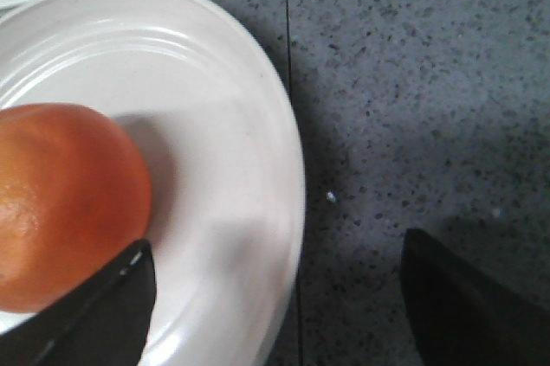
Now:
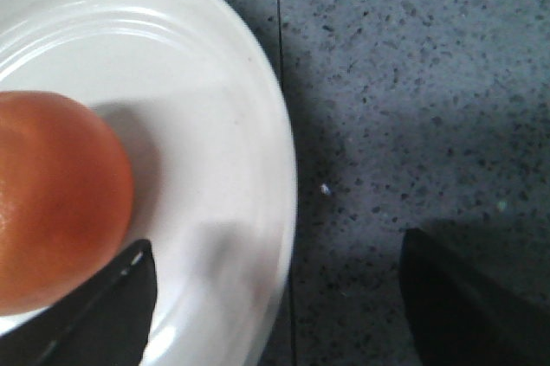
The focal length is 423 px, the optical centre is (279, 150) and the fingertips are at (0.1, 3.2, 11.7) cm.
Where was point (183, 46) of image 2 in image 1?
[198, 62]
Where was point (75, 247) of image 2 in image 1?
[99, 248]
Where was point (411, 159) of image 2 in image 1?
[412, 169]
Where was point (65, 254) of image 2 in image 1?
[89, 255]
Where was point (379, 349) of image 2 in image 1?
[381, 347]
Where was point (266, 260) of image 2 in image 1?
[275, 261]
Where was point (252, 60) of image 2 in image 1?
[263, 76]
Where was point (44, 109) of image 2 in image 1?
[72, 119]
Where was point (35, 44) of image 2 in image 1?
[59, 59]
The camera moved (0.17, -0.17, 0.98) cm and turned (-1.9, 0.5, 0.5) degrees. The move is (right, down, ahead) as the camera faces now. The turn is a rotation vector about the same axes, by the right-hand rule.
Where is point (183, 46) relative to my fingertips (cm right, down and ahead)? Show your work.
In image 1: (198, 62)
Lens distortion: small
Without the rotation = (198, 62) rotated by (1.9, -0.5, -0.5) degrees = (193, 48)
Disparity in x = 193 − 183 = 10 px
Pixels from centre = 193 − 279 = -86 px
Depth = (focal length × move right − pixels from centre × move ahead) / disparity = (423 × 0.17 − (-86) × 0.98) / 10 = (71.91 − (-84.28)) / 10 = 156.19 / 10 = 15.6 cm
Right of the camera = (x − centre x) × depth / focal length = (183 − 279) × 15.6 / 423 = -3.5 cm
Down from the camera = (y − centre y) × depth / focal length = (46 − 150) × 15.6 / 423 = -3.8 cm
Offset = (right, down, depth) − fingertips = (-3.5, -3.8, 15.6) − (0.1, 3.2, 11.7) = (-3.6, -7.0, 3.9) cm
Is that point where the fingertips would close? no
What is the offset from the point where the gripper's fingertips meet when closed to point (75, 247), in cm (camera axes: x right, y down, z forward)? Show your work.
In image 1: (99, 248)
Lens distortion: small
Without the rotation = (99, 248) rotated by (1.9, -0.5, -0.5) degrees = (97, 235)
Disparity in x = 97 − 75 = 22 px
Pixels from centre = 97 − 279 = -182 px
Depth = (focal length × move right − pixels from centre × move ahead) / disparity = (423 × 0.17 − (-182) × 0.98) / 22 = (71.91 − (-178.36)) / 22 = 250.27 / 22 = 11.4 cm
Right of the camera = (x − centre x) × depth / focal length = (75 − 279) × 11.4 / 423 = -5.5 cm
Down from the camera = (y − centre y) × depth / focal length = (247 − 150) × 11.4 / 423 = 2.6 cm
Offset = (right, down, depth) − fingertips = (-5.5, 2.6, 11.4) − (0.1, 3.2, 11.7) = (-5.6, -0.6, -0.3) cm
Is that point where the fingertips would close? no
